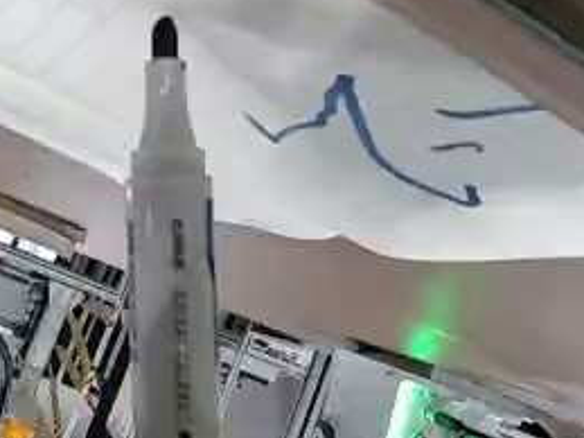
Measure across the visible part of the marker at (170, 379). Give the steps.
Physical size ≈ 1.2 cm
Endpoints: (135, 380), (214, 378)
Size in pixels = √((214 - 135)² + (380 - 378)²) = 79 px
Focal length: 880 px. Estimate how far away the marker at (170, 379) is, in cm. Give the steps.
Depth = focal length × physical size / size in pixels = 880 × 1.2 / 79 = 13.4 cm
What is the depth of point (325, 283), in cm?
54.4
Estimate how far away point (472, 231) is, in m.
0.214
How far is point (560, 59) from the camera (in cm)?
12.7
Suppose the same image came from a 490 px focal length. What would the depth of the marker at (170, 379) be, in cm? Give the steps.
Depth = focal length × physical size / size in pixels = 490 × 1.2 / 79 = 7.4 cm
